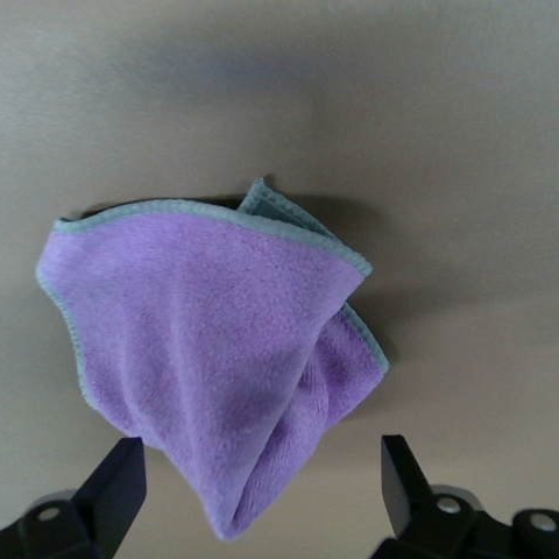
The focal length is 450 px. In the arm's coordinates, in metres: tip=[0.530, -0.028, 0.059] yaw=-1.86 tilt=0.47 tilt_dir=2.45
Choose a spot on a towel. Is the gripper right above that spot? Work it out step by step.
Towel: at (223, 348)
Going straight down, the gripper lands at: (277, 398)
Offset right in the picture ≈ -0.025 m
Offset up in the picture ≈ 0.017 m
Picture right, in the arm's axes = (cos(yaw), sin(yaw)) = (cos(-1.86), sin(-1.86)) = (-0.285, -0.958)
Picture up, in the arm's axes = (-sin(yaw), cos(yaw)) = (0.958, -0.285)
Move = offset right × picture right + offset up × picture up = -0.025 × (-0.285, -0.958) + 0.017 × (0.958, -0.285) = (0.023, 0.019) m
New position = tip + move = (0.530, -0.028) + (0.023, 0.019) = (0.553, -0.009) m
Length of the move = √(0.023² + 0.019²) = 0.030 m
Lined up (within 0.02 m)? 0.030 ≥ 0.02, so no
